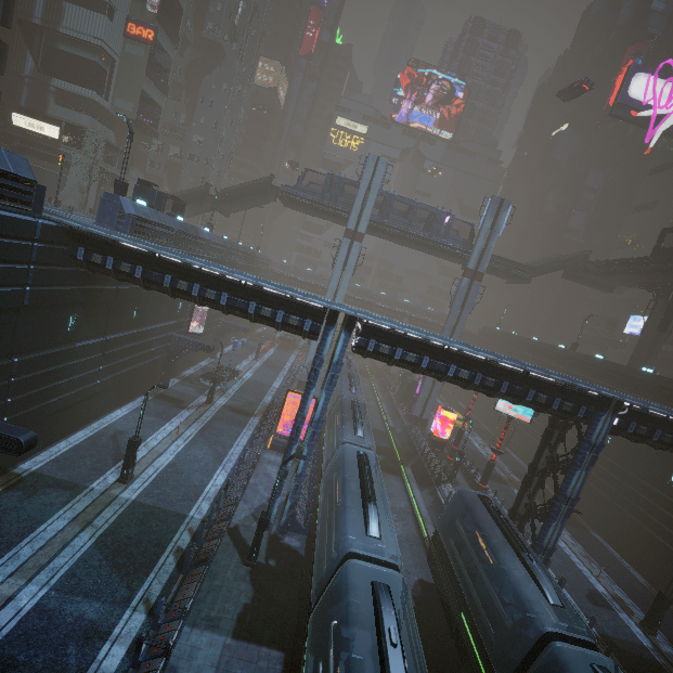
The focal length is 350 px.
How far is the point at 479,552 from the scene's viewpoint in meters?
15.7

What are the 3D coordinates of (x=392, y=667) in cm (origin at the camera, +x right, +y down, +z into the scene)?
(129, 760, 789)

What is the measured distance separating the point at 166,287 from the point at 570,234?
76315mm

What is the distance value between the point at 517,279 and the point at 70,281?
1681 inches

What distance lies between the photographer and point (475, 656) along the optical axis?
1318cm

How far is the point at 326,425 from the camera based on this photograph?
2783 cm

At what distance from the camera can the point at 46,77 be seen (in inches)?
1494

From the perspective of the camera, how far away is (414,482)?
1120 inches

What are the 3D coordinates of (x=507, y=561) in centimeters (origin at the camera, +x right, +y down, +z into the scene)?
(782, 1030, 1573)

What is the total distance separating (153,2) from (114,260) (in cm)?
4294

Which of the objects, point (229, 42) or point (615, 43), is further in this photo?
point (615, 43)

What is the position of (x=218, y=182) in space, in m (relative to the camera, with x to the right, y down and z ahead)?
(-21.90, -28.49, 64.54)

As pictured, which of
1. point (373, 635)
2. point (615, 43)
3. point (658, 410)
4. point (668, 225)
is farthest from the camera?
point (615, 43)

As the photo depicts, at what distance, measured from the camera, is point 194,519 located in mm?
17074

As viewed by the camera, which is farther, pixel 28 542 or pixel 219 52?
pixel 219 52

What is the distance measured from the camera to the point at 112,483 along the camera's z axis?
1772 cm

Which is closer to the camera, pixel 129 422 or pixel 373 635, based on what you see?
pixel 373 635

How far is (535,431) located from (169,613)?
40350 millimetres

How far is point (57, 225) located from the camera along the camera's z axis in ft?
48.8

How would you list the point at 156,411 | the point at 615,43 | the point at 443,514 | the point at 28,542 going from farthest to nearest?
the point at 615,43
the point at 156,411
the point at 443,514
the point at 28,542

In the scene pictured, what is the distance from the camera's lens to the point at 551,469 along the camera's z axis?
18.7 m

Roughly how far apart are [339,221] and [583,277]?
31.0 m

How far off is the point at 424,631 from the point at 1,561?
17701mm
